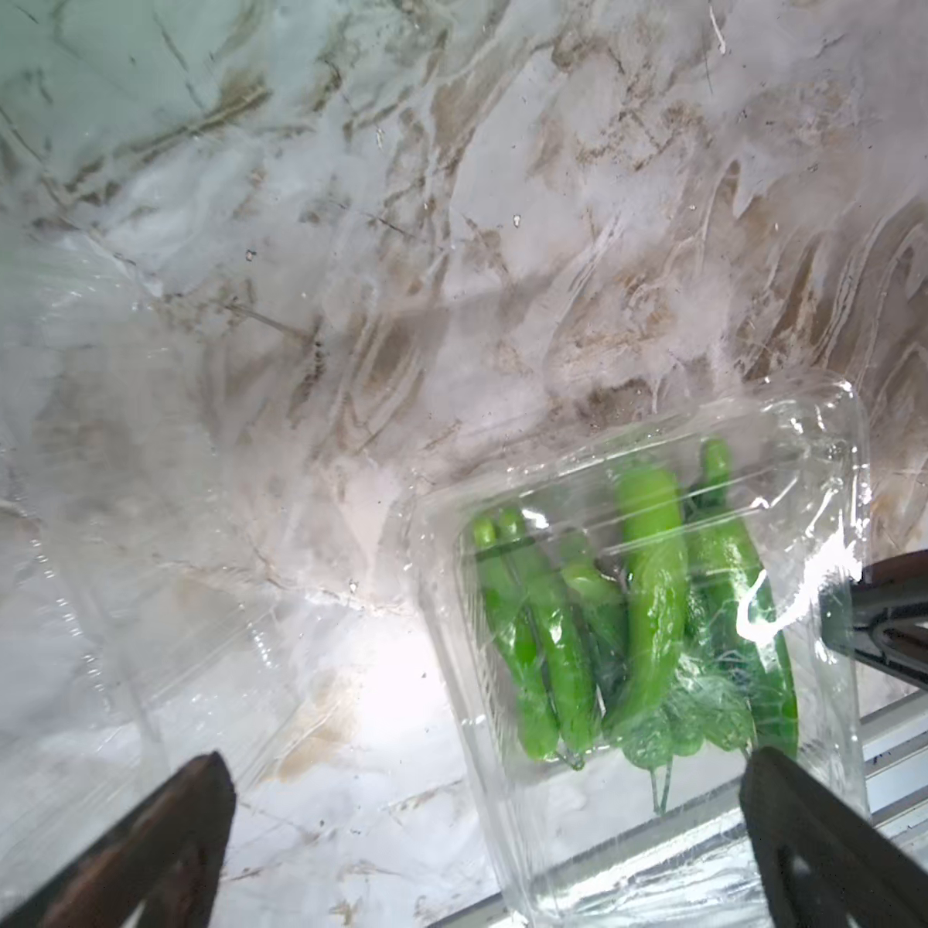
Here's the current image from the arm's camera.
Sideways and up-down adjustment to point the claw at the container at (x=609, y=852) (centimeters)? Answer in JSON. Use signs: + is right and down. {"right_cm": 5.7, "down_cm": 17.5}
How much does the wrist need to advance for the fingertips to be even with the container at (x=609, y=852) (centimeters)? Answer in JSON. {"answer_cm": 8.6}
